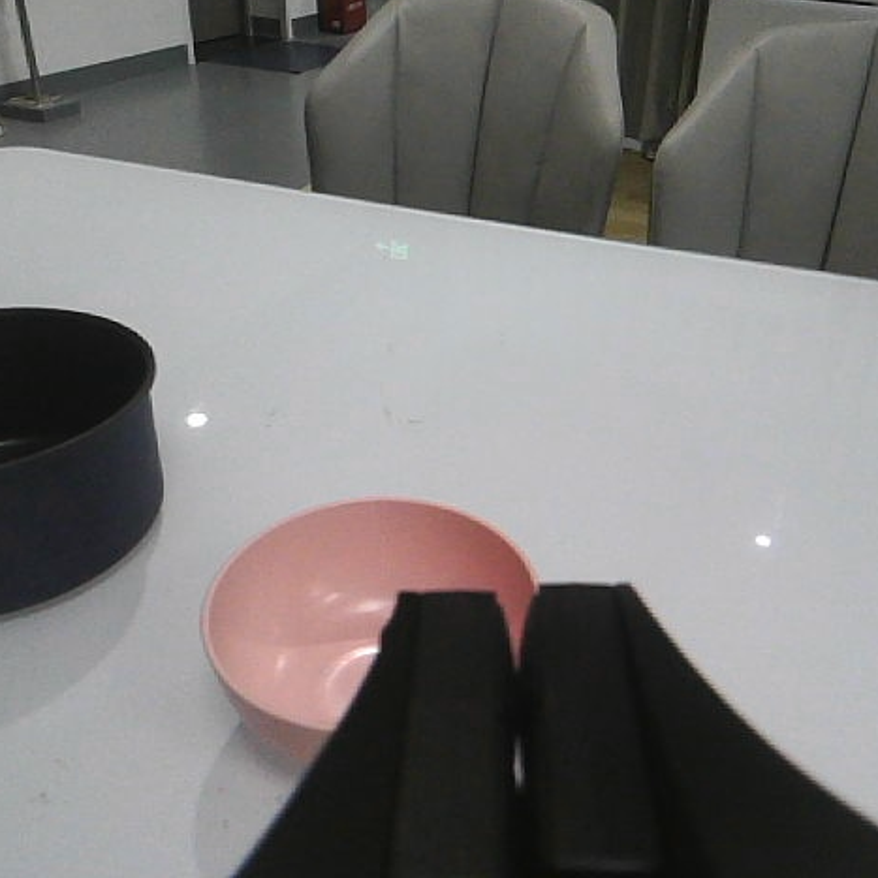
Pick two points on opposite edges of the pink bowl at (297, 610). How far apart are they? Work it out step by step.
True span ≈ 13.0 cm
Edges: (221, 677), (499, 532)
Span in pixels = √((499 − 221)² + (677 − 532)²) = 314 px
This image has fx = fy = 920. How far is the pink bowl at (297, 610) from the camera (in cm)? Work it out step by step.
Distance from the camera = focal length × true span ÷ span in pixels = 920 × 13.0 ÷ 314 = 38.1 cm
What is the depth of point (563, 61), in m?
1.348
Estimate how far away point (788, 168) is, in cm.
127.2
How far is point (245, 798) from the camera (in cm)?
35.6
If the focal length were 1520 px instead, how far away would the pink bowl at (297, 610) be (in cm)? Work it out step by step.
Distance from the camera = focal length × true span ÷ span in pixels = 1520 × 13.0 ÷ 314 = 62.9 cm
